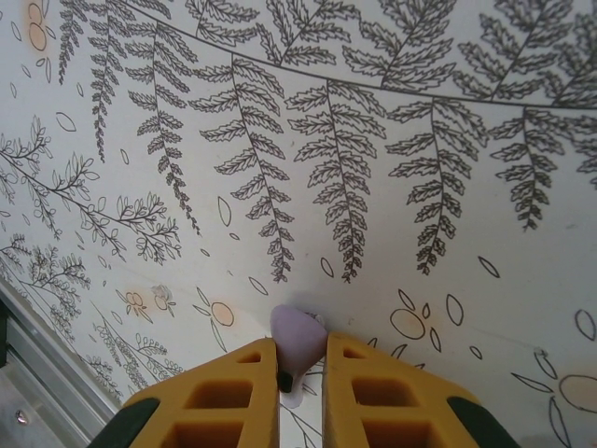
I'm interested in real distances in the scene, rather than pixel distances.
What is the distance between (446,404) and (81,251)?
138 mm

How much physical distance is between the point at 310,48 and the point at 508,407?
0.282 feet

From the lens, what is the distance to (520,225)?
2.59 inches

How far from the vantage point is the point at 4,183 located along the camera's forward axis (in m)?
0.16

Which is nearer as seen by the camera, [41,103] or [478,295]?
[478,295]

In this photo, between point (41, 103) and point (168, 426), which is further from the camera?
point (41, 103)

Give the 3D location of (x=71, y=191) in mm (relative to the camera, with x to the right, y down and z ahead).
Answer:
(-84, -12, 134)

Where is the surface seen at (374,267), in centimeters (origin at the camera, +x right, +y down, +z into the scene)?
(1.7, 1.0, 8.3)

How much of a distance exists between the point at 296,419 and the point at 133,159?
0.09m

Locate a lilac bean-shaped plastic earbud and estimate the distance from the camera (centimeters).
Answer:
[296,338], 8.6 centimeters

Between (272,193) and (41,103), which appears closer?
(272,193)

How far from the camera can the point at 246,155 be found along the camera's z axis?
91 millimetres

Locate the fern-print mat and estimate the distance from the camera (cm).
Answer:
[373, 139], 7.4 cm

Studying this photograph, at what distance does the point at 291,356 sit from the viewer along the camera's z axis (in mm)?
85

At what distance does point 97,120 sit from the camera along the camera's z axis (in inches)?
4.52

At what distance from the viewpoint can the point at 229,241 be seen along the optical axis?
0.10 meters

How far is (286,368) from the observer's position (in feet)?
0.28

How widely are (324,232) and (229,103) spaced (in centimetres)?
3.9

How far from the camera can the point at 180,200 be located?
10.7 cm
